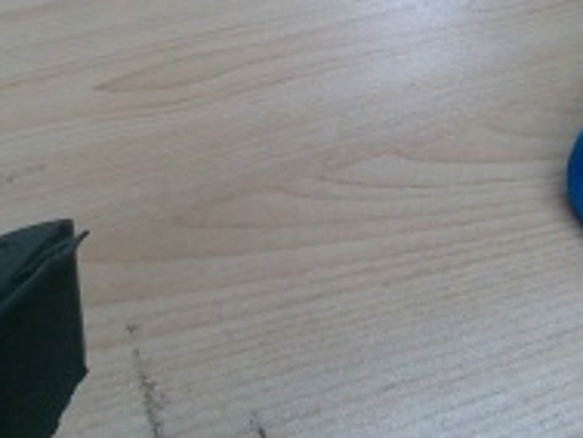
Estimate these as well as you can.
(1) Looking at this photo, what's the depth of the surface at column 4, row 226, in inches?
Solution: 6.6 inches
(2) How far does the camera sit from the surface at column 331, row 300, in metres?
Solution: 0.159 metres
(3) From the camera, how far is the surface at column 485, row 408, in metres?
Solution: 0.144 metres
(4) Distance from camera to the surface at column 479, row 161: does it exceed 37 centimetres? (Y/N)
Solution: N
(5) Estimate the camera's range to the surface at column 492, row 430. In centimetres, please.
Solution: 14.2 centimetres
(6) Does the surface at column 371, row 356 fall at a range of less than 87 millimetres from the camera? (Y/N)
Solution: N
